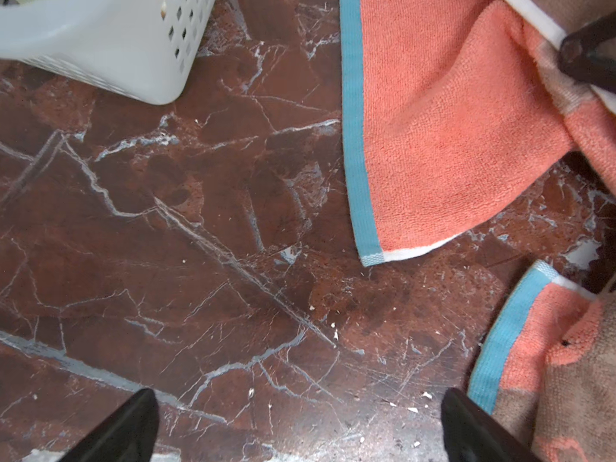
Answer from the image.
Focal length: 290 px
Determine the distance from the white basket at pixel 137,59 to the pink towel at pixel 446,140. Give it in inches. No need to be exact. 7
Please tell me the depth of the white basket at pixel 137,59 as seen from the camera. Give it in inches. No need to be exact. 5
Estimate the distance between the camera and the pink towel at pixel 446,140. Give it in inches. No need to be exact. 7
Based on this photo, what's the distance between the surface at 206,156 and the surface at 245,426 in inches? No need to be exact. 6
Looking at this photo, what's the depth of the surface at 245,426 in inches? No need to be exact. 7
the depth at the surface at 577,5 in inches? No need to be exact. 6
Distance of the surface at 206,156 from the lens in inches? No need to be exact. 7
